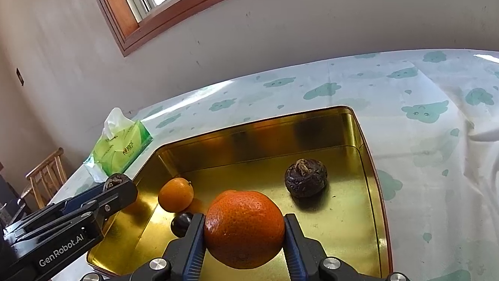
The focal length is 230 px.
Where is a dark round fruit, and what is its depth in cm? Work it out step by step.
Position in the image: (306, 175)
Edges: (284, 178), (327, 178)
Size in pixels = 327 − 284 = 43 px
Actual size ≈ 3.7 cm
Depth = focal length × actual size ÷ size in pixels = 230 × 3.7 ÷ 43 = 19.8 cm
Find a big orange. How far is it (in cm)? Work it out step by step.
Position in the image: (244, 228)
Edges: (205, 227), (284, 232)
Size in pixels = √((284 − 205)² + (232 − 227)²) = 79 px
Actual size ≈ 3.7 cm
Depth = focal length × actual size ÷ size in pixels = 230 × 3.7 ÷ 79 = 10.8 cm
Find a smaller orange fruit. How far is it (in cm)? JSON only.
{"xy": [175, 196], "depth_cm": 22.9}
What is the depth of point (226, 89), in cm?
52.4
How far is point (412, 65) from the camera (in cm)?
30.9
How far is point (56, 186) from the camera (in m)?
0.980
